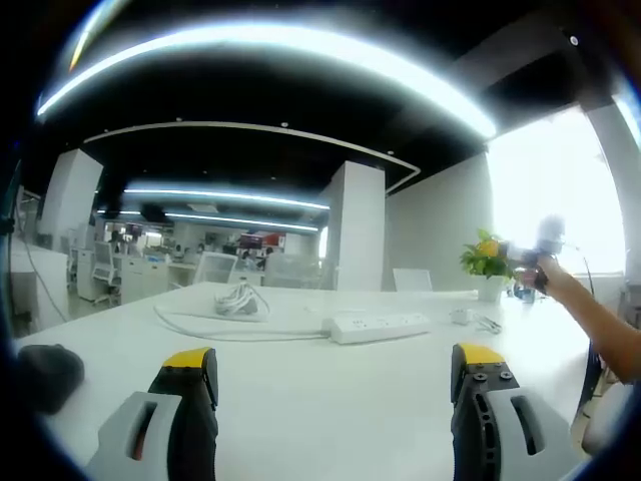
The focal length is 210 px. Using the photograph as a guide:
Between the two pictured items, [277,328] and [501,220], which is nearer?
[277,328]

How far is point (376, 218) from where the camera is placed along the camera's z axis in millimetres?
3269

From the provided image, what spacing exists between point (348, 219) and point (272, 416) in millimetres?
3035

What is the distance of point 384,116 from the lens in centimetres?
204.7

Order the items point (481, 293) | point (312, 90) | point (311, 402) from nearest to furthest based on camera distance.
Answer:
point (311, 402) < point (481, 293) < point (312, 90)

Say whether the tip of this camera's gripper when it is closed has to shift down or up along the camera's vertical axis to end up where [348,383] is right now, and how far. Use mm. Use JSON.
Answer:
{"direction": "down", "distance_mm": 84}

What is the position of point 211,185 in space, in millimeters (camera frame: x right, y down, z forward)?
(-2484, -1368, 3874)

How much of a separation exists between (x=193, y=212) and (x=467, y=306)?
16.981 feet

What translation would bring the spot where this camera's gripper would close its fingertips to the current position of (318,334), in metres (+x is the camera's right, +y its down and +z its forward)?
(-0.013, 0.089, 0.208)

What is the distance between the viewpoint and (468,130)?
68.95 inches

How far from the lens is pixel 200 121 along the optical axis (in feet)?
7.089

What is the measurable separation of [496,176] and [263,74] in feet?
8.842

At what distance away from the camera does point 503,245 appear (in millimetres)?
772

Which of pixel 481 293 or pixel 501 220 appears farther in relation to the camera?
pixel 501 220

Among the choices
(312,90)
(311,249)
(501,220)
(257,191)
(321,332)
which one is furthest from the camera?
(311,249)

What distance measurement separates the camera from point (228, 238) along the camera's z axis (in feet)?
14.307

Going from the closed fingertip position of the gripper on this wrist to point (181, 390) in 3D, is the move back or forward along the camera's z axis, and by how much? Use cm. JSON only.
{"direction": "back", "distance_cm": 6.8}

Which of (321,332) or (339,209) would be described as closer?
(321,332)

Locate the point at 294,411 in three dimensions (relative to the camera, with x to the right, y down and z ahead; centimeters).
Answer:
(-2.7, 12.8, 13.1)

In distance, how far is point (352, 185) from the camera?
3.154 m

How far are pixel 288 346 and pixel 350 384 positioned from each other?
0.380ft

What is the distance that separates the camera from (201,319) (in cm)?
29.9

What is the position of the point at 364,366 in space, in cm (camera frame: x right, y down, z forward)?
(4.3, 13.9, 22.5)

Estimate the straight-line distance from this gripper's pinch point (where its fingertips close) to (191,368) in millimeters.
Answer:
81

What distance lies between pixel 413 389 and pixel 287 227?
188.41 inches

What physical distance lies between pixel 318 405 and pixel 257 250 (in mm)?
4612

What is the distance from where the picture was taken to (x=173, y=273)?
1899mm
